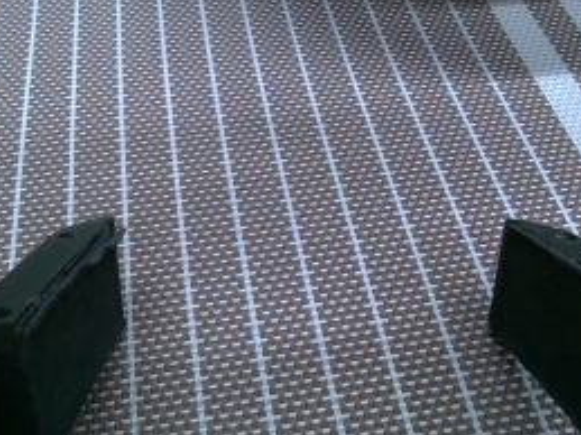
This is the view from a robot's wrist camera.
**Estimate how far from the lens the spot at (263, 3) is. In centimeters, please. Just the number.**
15.1

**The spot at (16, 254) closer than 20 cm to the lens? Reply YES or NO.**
YES

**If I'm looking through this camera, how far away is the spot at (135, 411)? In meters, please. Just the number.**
0.091

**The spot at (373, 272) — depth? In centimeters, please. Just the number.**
10.8

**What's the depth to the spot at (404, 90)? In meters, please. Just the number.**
0.135

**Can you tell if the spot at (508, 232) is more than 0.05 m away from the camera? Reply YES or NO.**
YES

